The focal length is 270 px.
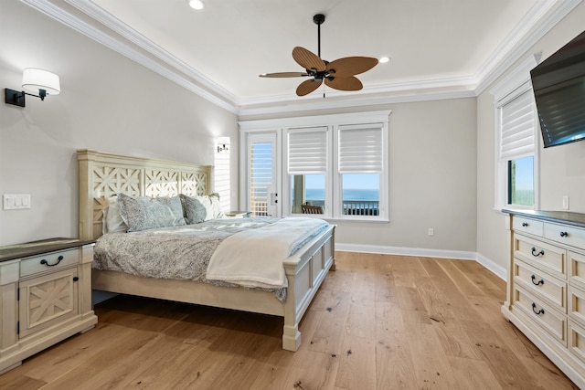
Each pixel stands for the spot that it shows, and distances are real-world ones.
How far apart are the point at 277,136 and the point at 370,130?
1.80 meters

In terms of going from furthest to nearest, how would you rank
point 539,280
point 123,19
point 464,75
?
point 464,75 → point 123,19 → point 539,280

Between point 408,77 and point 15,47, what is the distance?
15.7 feet

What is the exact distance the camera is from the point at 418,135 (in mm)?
4723

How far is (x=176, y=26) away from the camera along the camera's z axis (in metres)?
3.13

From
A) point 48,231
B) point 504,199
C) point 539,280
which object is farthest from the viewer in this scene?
point 504,199

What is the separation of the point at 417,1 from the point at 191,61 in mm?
3018

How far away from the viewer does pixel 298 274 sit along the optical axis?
218cm

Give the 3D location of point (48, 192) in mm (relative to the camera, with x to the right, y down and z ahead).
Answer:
(-2131, -24, 2395)

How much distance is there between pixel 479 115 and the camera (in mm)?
4371

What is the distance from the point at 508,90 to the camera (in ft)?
11.2

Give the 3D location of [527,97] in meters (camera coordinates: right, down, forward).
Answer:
(2.67, -1.11, 3.10)

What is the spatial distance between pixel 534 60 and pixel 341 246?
3.66m

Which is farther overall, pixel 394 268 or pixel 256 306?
pixel 394 268

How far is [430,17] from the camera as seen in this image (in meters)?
2.98

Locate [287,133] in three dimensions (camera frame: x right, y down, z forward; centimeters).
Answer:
(-10, -121, 541)

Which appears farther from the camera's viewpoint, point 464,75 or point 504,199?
point 464,75

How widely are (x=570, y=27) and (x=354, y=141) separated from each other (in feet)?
9.85

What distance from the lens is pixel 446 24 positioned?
122 inches

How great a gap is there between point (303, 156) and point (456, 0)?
10.6 feet

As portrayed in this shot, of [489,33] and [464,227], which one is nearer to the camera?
[489,33]

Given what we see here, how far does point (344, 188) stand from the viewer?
5219 millimetres

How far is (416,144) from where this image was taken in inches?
186
